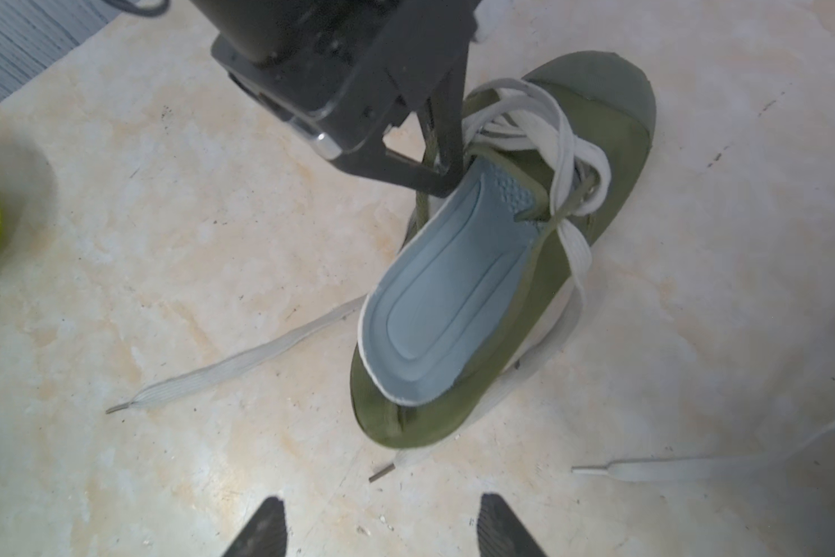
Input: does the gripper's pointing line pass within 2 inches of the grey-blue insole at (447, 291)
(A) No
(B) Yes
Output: B
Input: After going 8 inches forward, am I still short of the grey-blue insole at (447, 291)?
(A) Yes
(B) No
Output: B
